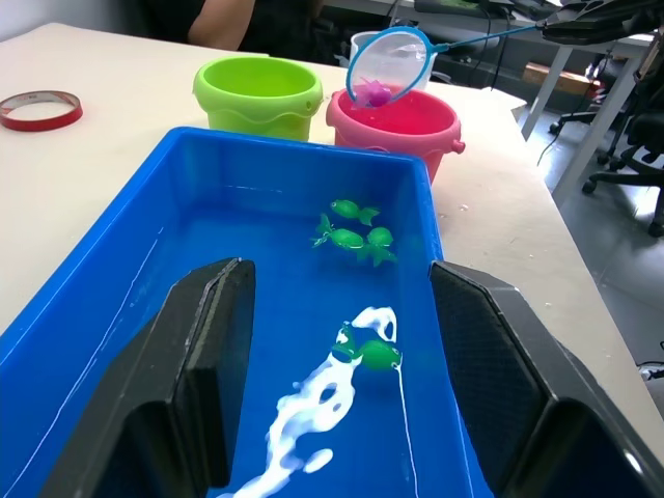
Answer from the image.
Guess how far the spot at pixel (233, 277) is from the lens.
[A] 8 cm
[B] 4 cm
A
Guess how far the spot at pixel (333, 370) is from the lens.
[A] 73 cm
[B] 11 cm
[C] 39 cm
[D] 21 cm
D
Guess how far the spot at pixel (472, 275) is from the lens.
[A] 4 cm
[B] 8 cm
[C] 6 cm
B
Guess how far the spot at pixel (510, 386) is from the lens.
[A] 11 cm
[B] 6 cm
[C] 3 cm
B
